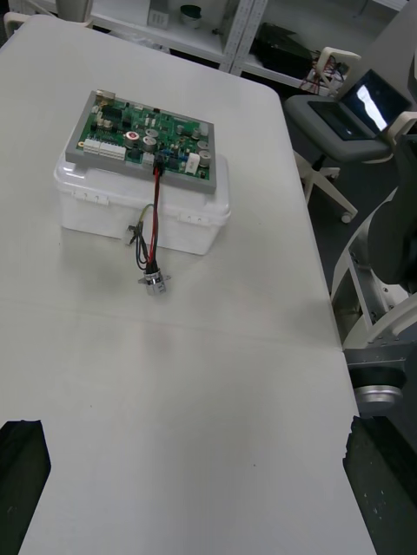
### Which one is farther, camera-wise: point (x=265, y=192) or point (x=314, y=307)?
Point (x=265, y=192)

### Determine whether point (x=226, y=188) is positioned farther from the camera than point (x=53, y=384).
Yes

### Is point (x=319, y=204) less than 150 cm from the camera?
No

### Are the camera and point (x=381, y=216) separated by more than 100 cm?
No

